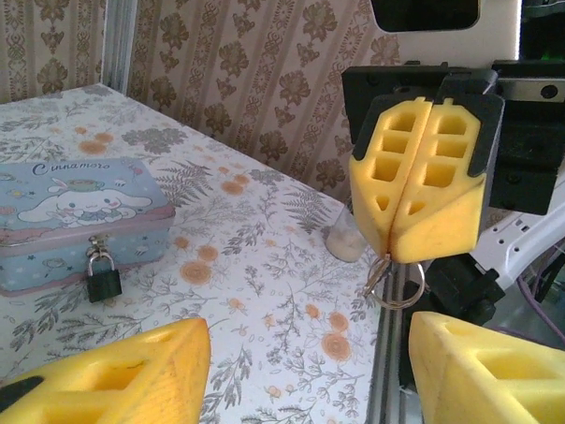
Measure the gap from the fingertips to the pale blue tin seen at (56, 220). In cm, please.

36.9

Give me the side offset to the padlock, measured from the fingertips. In cm, please.

21.4 to the left

Is the padlock still farther away than 50cm along the line the tool tip is pointing? True or false?

False.

